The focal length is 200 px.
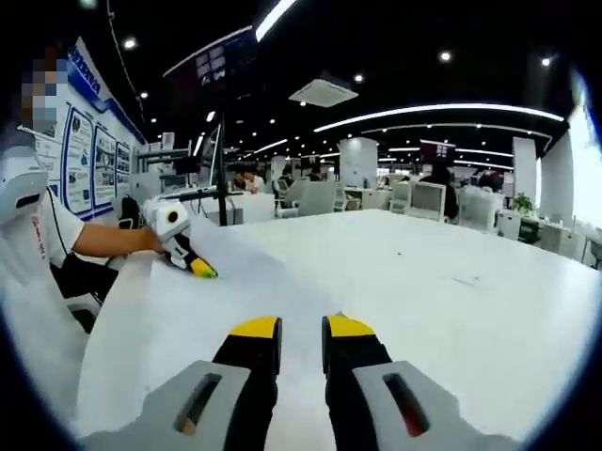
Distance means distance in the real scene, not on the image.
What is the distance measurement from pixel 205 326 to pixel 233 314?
0.042 meters

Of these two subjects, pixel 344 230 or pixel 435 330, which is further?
pixel 344 230

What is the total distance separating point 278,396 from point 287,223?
0.662 m

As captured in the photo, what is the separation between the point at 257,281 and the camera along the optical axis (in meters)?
0.317

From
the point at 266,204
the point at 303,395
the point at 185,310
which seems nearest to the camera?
the point at 303,395

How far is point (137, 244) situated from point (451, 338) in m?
0.605

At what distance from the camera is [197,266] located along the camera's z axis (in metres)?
0.311

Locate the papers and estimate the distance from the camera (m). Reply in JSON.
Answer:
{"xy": [235, 301], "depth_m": 0.256}

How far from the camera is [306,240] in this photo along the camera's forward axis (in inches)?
21.25

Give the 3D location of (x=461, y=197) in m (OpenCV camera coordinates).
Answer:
(1.852, -0.354, 1.720)

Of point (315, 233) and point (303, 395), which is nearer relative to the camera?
point (303, 395)

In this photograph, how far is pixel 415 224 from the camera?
2.463 ft

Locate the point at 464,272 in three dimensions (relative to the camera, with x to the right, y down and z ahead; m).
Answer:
(0.338, 0.093, 0.300)

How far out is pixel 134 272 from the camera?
29.3 cm

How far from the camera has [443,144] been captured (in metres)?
2.140

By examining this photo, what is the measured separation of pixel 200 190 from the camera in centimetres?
67.0

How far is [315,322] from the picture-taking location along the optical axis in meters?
0.217

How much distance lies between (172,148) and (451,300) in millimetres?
5318
